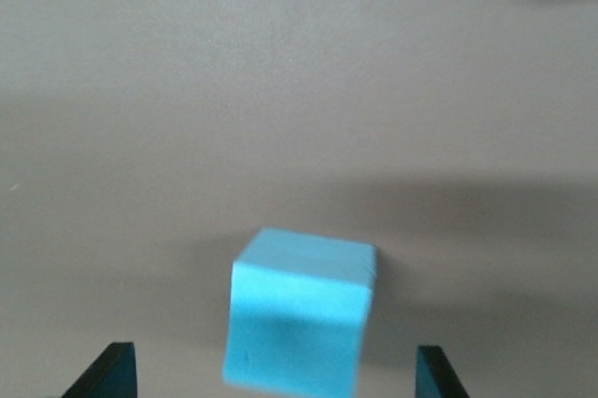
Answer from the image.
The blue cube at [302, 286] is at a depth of 20.8 cm.
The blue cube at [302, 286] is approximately 6.0 cm in width.
